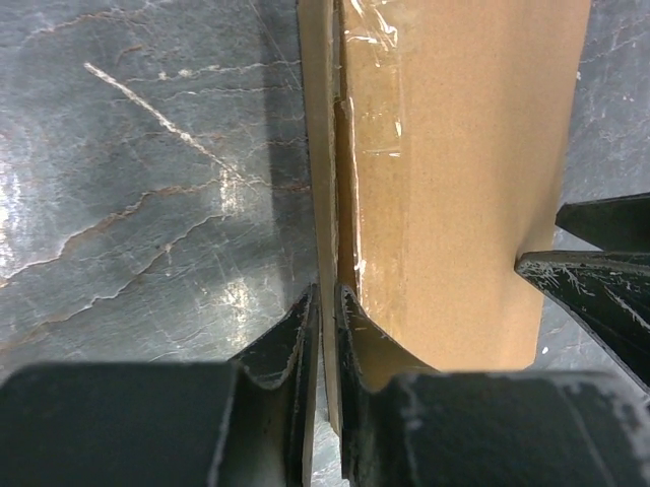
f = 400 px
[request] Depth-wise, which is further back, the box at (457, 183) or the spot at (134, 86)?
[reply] the box at (457, 183)
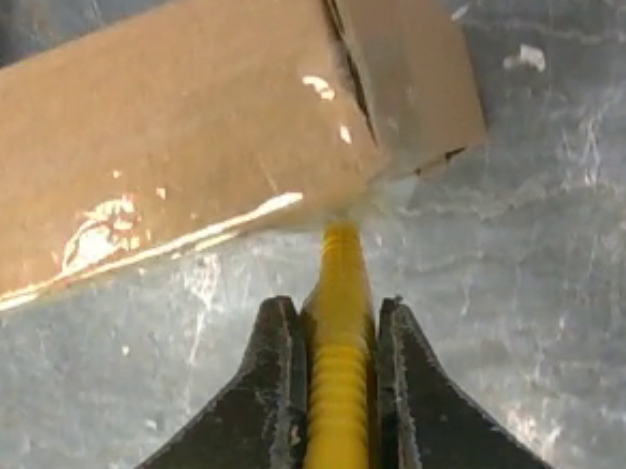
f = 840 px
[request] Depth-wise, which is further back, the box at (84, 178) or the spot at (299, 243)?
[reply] the spot at (299, 243)
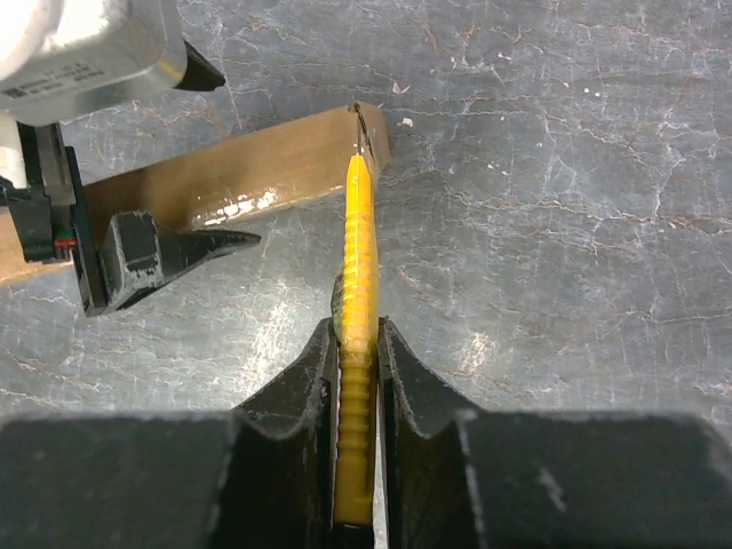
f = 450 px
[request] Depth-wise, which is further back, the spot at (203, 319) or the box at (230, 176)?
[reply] the spot at (203, 319)
